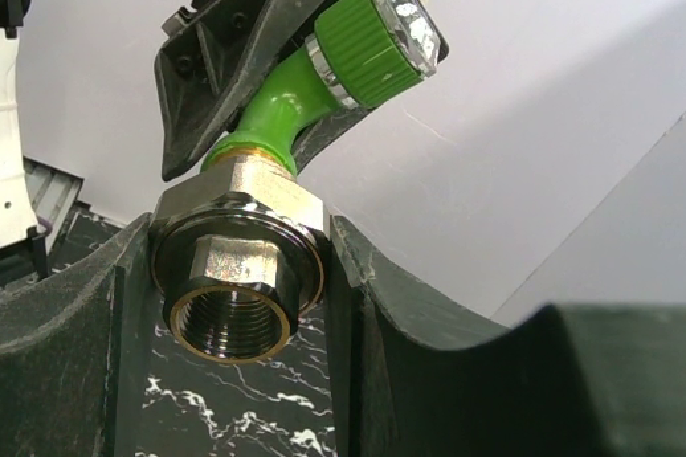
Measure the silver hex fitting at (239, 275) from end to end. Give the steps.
Physical span ~ 4.7 cm
Edges: (239, 151), (239, 362)
Apparent span = 362 - 151 = 211 px
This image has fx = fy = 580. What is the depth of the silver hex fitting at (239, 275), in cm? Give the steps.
Depth = focal length * physical span / apparent span = 580 * 4.7 / 211 = 12.9 cm
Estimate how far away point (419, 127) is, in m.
0.832
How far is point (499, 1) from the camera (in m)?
0.740
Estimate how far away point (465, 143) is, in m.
0.845
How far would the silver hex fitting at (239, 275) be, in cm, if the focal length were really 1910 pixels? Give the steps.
Depth = focal length * physical span / apparent span = 1910 * 4.7 / 211 = 42.5 cm
